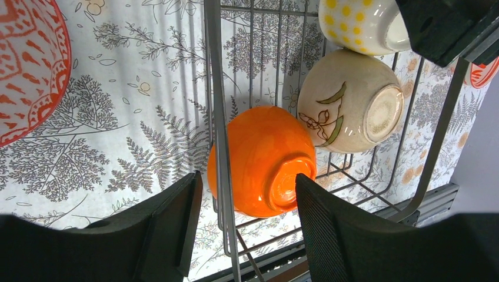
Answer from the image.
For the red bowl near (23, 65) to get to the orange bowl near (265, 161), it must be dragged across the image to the right.
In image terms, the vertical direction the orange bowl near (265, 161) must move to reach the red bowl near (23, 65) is up.
